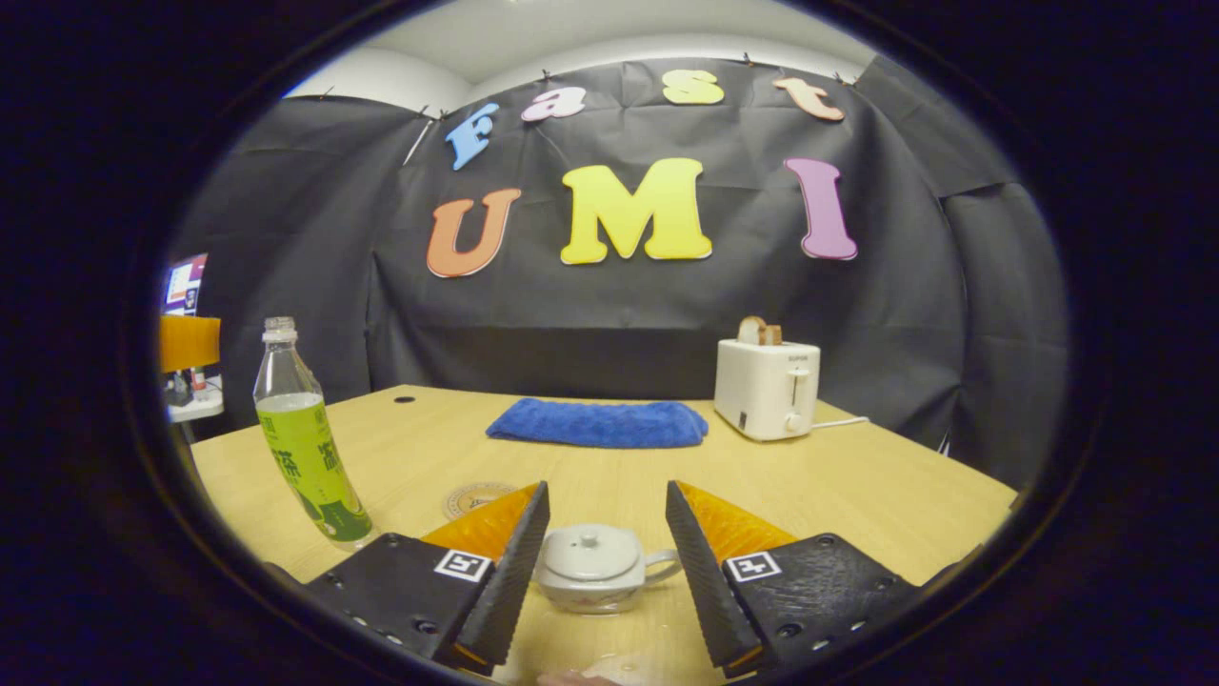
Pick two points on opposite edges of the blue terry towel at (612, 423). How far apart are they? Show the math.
Real span ~ 36.7 cm
Edge pixels: (496, 421), (708, 426)
Apparent span = sqrt((708 - 496)**2 + (426 - 421)**2) = 212 px
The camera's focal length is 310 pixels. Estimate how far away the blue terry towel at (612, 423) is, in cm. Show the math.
Depth = focal length * real span / apparent span = 310 * 36.7 / 212 = 53.7 cm
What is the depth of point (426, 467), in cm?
34.3
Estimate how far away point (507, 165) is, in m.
0.758
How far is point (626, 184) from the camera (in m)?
0.674
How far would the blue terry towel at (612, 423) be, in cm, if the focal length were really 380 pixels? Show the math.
Depth = focal length * real span / apparent span = 380 * 36.7 / 212 = 65.8 cm
